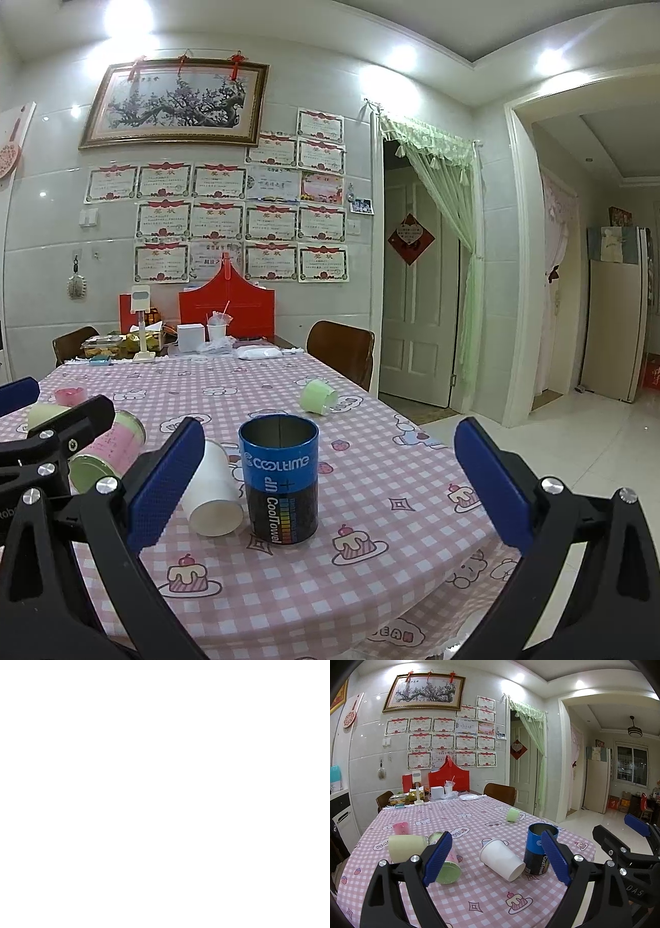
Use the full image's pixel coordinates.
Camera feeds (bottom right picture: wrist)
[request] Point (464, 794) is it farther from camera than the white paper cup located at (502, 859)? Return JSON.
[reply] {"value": true}
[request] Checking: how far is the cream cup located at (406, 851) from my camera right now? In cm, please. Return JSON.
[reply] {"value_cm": 22.9}
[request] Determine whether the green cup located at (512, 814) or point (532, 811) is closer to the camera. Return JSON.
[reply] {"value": "green cup located at (512, 814)"}
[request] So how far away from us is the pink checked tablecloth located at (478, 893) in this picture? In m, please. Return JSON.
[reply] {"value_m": 0.198}
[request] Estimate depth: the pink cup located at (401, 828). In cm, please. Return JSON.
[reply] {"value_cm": 30.6}
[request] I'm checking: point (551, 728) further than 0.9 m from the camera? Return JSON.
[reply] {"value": true}
